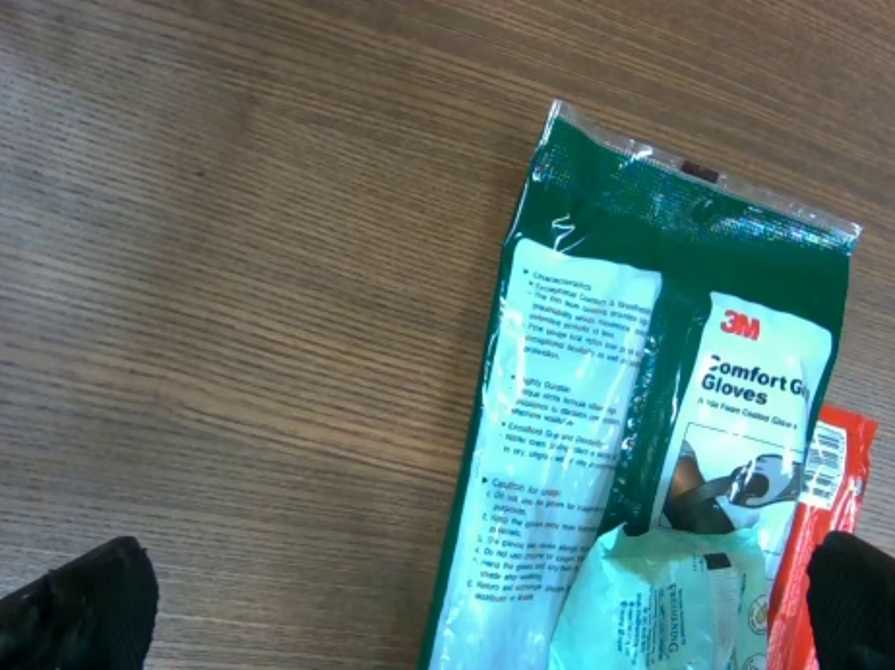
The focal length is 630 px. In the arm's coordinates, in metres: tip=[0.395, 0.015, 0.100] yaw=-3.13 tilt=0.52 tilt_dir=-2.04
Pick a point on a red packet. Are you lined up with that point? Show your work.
Red packet: pixel (828, 506)
Spot straight below the gripper: (393, 455)
Gap right in the picture ≈ 0.166 m
Gap up in the picture ≈ -0.025 m
Picture right, in the arm's axes = (cos(yaw), sin(yaw)) = (cos(-3.13), sin(-3.13)) = (-1.000, -0.012)
Picture up, in the arm's axes = (-sin(yaw), cos(yaw)) = (0.012, -1.000)
Move = gap right × picture right + gap up × picture up = 0.166 × (-1.000, -0.012) + (-0.025) × (0.012, -1.000) = (-0.166, 0.023) m
Target = tip + move = (0.395, 0.015) + (-0.166, 0.023) = (0.229, 0.038) m
Length of the move = √((-0.166)² + 0.023²) = 0.168 m
Lined up (within 0.02 m)? 0.168 ≥ 0.02, so no
